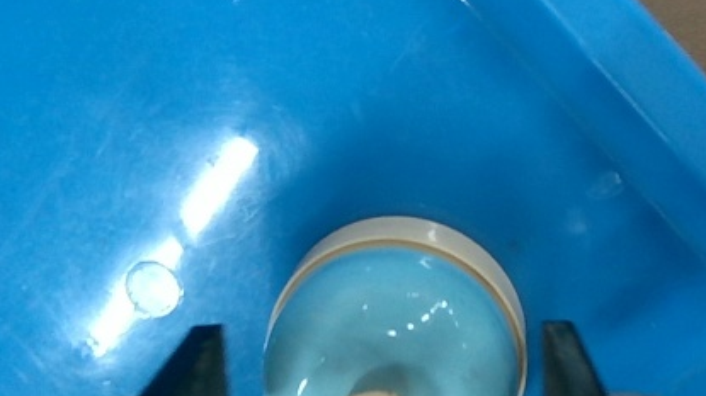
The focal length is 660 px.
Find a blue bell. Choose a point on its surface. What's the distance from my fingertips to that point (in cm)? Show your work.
Where the fingertips would meet: at (382, 344), depth: about 16.4 cm
Blue bell: at (392, 376), depth: about 13.8 cm
Ahead = object depth - fingertip depth = 13.8 - 16.4 = -2.6 cm
Right of the fingertips: about 0.4 cm
Down from the fingertips: about -0.3 cm
Distance = sqrt(ahead^2 + right^2 + down^2) = sqrt((-2.6)^2 + 0.4^2 + (-0.3)^2) = 2.6 cm
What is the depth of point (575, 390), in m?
0.120
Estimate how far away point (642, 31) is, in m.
0.129
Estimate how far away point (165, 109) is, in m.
0.169
